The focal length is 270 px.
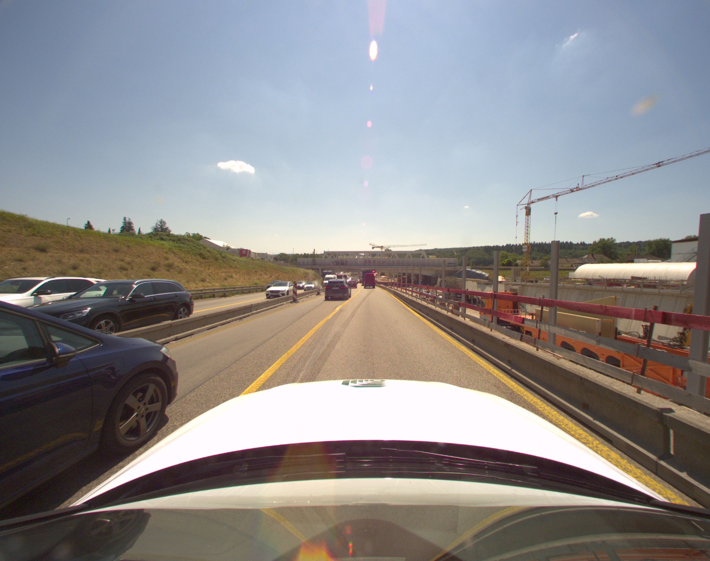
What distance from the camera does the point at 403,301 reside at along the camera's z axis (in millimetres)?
17115

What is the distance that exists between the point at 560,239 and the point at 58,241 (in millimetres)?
33129

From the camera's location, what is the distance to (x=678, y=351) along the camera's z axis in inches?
453

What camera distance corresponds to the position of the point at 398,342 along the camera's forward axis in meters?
6.44

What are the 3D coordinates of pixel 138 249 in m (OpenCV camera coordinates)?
(-23.73, -3.12, 28.50)

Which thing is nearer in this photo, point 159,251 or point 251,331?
point 251,331

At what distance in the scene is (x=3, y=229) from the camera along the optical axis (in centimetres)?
1768

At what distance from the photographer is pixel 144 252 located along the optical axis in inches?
1126

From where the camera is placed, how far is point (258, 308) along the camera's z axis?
12820mm

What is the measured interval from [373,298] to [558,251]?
499 inches

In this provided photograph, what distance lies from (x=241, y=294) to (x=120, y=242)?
12.7 meters

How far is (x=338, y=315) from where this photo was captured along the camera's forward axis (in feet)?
37.3

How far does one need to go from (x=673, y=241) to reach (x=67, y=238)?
11350 cm

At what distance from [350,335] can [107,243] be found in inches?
1175

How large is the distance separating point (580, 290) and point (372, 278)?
2995cm

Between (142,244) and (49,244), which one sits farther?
(142,244)

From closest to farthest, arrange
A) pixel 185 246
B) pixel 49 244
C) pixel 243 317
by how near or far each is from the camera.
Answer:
pixel 243 317
pixel 49 244
pixel 185 246

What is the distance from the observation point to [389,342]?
642cm

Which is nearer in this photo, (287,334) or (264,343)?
(264,343)

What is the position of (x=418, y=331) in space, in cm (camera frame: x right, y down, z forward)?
(171, 150, 774)

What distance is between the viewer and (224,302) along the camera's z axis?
19856 mm

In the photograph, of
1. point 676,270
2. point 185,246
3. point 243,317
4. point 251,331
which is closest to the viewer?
point 251,331

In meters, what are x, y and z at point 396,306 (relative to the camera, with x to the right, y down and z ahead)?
(2.02, 1.53, 14.86)
